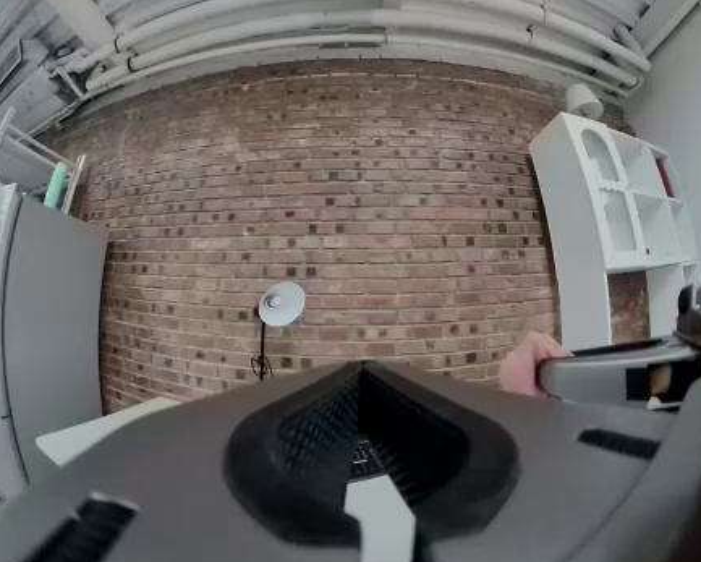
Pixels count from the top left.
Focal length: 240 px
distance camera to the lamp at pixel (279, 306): 78.1 cm
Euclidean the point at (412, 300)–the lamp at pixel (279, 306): 50.4 cm
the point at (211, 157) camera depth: 101.0 cm
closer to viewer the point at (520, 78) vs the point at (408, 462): the point at (408, 462)
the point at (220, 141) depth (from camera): 101.5 cm
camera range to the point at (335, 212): 98.5 cm
